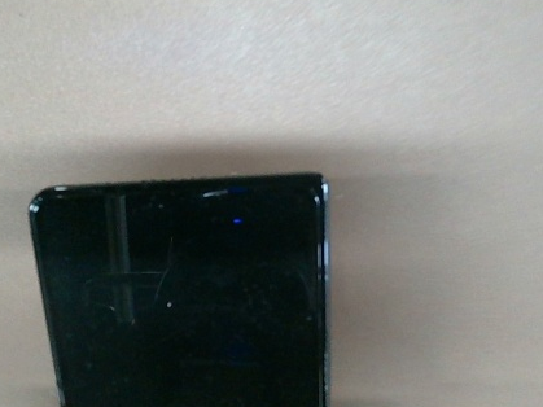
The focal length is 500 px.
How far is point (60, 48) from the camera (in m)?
0.145
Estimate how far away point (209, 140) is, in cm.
15.0
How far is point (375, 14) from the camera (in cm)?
13.7
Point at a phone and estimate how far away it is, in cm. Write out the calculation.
Pixel: (183, 287)
Opposite edges: (57, 380), (327, 378)
Apparent size = sqrt((327 - 57)^2 + (380 - 378)^2) = 270 px
Actual size: about 6.9 cm
Distance from the camera = focal length * actual size / apparent size = 500 * 6.9 / 270 = 12.8 cm
